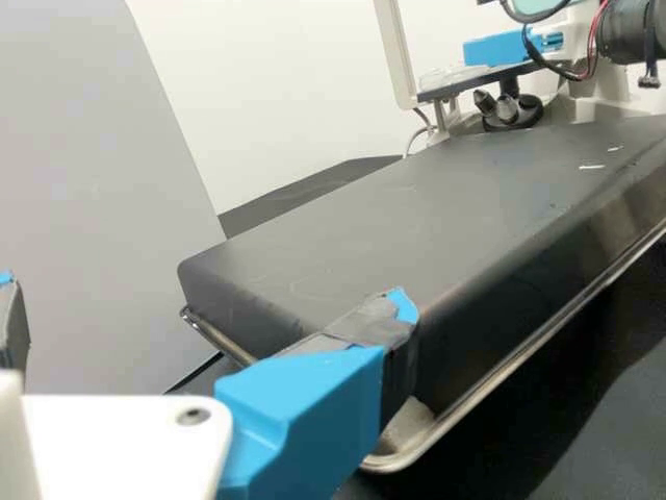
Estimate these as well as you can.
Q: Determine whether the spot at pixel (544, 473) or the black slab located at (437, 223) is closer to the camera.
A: the spot at pixel (544, 473)
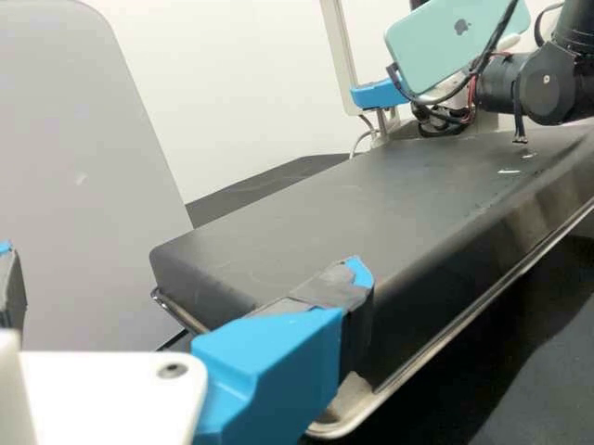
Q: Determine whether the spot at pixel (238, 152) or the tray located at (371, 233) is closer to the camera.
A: the tray located at (371, 233)
